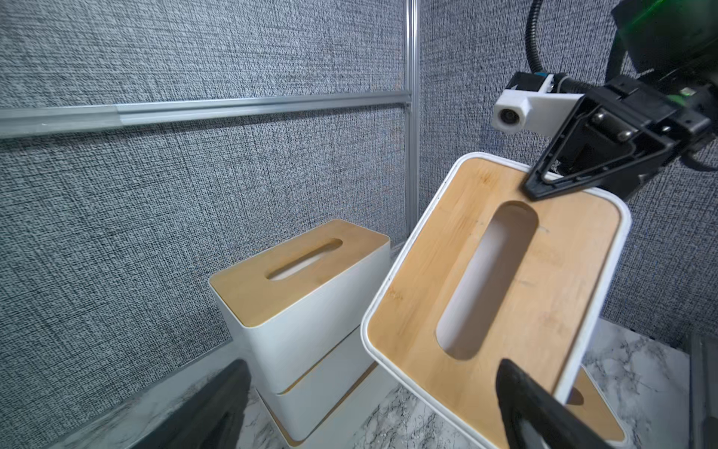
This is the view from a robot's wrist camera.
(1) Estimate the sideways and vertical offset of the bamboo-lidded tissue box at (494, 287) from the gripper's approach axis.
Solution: right: 9.9 cm, down: 3.7 cm
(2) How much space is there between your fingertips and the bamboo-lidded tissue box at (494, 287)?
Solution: 14.0 cm
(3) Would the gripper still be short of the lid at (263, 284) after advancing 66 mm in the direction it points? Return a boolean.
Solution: true
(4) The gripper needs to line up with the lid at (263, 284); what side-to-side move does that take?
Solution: left: 11.6 cm
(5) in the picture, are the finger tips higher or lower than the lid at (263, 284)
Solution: lower
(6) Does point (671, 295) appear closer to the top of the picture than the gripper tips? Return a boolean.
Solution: true
